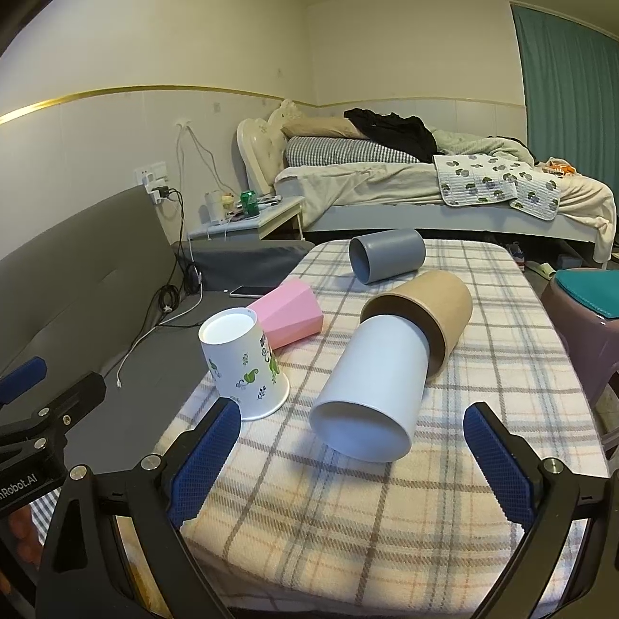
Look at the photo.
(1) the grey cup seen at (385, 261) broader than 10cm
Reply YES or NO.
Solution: NO.
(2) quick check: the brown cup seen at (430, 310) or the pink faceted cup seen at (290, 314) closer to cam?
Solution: brown cup
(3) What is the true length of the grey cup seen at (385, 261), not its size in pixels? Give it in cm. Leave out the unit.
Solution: 11.8
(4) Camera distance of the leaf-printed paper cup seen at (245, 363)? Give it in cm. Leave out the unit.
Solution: 22.0
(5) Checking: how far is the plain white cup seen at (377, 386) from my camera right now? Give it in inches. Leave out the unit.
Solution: 6.9
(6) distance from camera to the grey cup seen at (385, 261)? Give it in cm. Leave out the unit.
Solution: 40.6
